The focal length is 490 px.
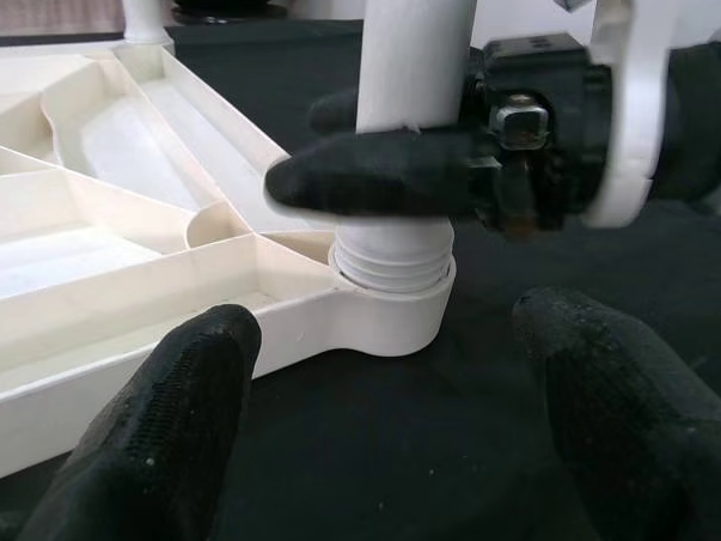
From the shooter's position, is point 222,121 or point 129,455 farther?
point 222,121

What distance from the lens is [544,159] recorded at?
13.5 centimetres

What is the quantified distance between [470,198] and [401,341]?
2.51 inches

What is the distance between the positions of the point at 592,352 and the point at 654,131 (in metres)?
0.081

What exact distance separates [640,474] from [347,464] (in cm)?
11.7

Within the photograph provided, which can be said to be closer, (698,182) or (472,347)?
(698,182)

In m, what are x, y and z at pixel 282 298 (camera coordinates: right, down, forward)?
(-0.031, 0.011, 0.199)

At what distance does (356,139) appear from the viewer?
14.0cm

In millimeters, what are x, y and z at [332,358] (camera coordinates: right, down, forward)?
(-12, 36, 202)

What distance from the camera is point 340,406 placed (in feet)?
0.605

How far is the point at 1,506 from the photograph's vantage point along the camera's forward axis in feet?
0.443

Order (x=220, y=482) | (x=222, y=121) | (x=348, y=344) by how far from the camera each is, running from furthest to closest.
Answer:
1. (x=222, y=121)
2. (x=348, y=344)
3. (x=220, y=482)

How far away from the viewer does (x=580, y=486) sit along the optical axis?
0.074 meters

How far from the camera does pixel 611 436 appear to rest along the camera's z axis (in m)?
0.068

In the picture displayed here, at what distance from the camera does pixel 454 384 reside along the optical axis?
198mm

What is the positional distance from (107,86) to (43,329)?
12.21 inches

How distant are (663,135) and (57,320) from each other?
19.3 cm

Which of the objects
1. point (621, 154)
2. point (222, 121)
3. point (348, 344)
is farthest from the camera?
point (222, 121)

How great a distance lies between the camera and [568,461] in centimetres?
7.7

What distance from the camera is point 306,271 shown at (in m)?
0.182

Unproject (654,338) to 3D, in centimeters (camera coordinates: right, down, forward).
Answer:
(4.3, 1.0, 7.4)

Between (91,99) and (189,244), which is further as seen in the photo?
(91,99)

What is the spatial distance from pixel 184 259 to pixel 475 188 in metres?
0.106
